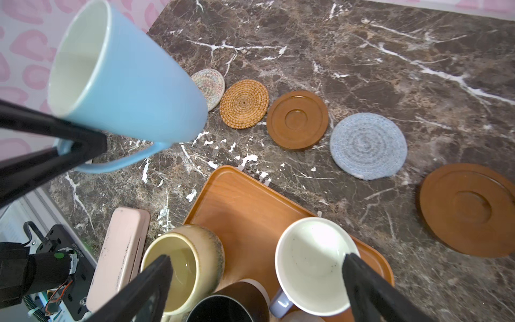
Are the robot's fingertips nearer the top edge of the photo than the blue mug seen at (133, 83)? No
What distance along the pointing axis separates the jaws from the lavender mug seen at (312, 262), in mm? About 109mm
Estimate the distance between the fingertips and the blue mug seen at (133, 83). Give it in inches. About 5.3in
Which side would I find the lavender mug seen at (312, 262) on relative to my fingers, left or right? Right
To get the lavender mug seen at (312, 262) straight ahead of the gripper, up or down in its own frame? Down
